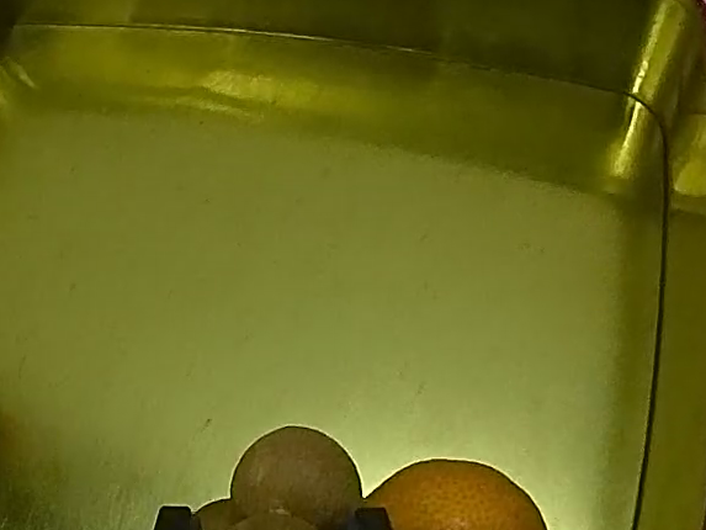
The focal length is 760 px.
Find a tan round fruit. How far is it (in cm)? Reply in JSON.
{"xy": [297, 467], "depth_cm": 12.3}
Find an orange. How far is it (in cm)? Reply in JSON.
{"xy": [468, 528], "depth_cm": 12.5}
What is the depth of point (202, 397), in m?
0.178
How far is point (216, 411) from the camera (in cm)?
17.6
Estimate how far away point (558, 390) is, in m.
0.165
